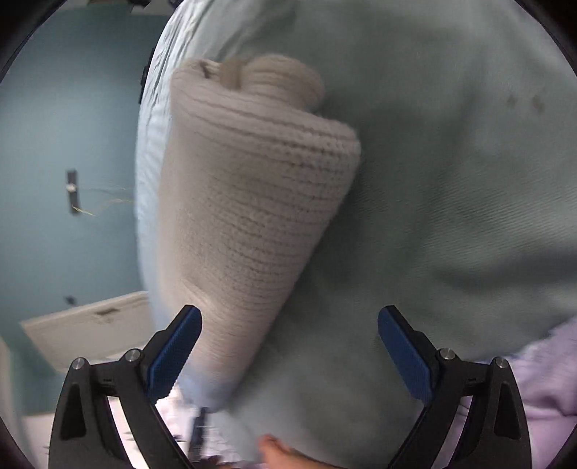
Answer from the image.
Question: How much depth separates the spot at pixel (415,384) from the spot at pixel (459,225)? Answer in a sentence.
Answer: The spot at pixel (459,225) is farther by 23 mm.

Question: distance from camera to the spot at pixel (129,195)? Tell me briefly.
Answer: Somewhere near 1407 mm.

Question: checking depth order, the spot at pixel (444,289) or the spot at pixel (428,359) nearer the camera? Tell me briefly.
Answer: The spot at pixel (428,359), I think.

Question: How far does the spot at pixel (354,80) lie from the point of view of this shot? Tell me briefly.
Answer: Roughly 105 mm.

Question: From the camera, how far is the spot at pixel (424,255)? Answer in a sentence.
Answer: The spot at pixel (424,255) sits about 98 mm away.

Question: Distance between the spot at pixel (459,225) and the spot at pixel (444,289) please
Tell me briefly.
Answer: Around 33 mm.

